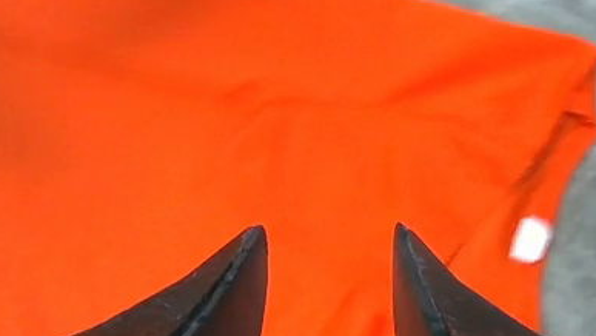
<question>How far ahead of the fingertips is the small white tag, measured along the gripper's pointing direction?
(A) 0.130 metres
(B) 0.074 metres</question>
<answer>A</answer>
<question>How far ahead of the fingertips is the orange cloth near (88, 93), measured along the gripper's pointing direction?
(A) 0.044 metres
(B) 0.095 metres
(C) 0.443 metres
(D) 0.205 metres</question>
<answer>D</answer>
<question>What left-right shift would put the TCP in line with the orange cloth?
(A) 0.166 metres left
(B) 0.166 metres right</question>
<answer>A</answer>
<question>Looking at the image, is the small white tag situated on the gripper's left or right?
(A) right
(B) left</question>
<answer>A</answer>
